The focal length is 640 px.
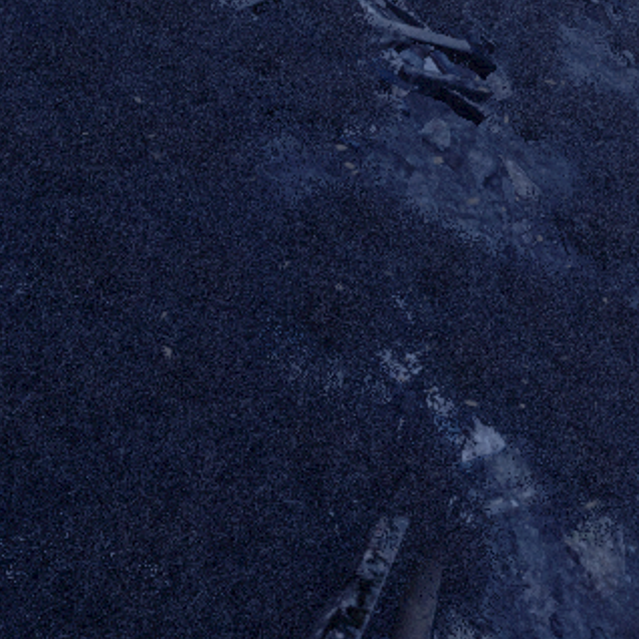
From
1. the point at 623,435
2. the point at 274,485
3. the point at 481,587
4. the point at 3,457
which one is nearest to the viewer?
the point at 3,457

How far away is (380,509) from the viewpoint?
358 centimetres

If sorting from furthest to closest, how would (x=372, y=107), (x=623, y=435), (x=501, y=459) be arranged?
(x=372, y=107)
(x=623, y=435)
(x=501, y=459)

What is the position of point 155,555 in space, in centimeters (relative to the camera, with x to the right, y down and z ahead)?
(-72, 104, 279)

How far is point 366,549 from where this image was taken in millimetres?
3315

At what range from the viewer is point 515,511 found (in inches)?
168

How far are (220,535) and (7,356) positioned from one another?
135 centimetres

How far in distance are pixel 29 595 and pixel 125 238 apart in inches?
76.5

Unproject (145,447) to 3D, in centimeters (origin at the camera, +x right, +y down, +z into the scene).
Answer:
(-85, 63, 311)

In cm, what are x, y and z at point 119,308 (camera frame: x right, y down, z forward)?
(-111, -6, 350)

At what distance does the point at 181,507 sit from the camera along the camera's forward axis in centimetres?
307

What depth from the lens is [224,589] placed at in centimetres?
295

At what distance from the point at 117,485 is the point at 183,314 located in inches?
38.1

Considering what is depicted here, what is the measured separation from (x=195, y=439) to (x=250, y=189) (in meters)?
2.17

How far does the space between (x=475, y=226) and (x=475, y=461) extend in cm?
238

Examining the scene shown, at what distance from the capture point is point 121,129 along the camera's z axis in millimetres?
4106

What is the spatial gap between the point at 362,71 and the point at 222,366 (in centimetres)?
350

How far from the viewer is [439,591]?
3433 mm

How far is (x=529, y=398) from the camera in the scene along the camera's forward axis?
4786mm

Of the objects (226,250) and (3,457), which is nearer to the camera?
(3,457)

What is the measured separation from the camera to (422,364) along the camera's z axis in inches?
176

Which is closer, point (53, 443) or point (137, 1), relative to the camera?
point (53, 443)

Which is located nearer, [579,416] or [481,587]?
[481,587]
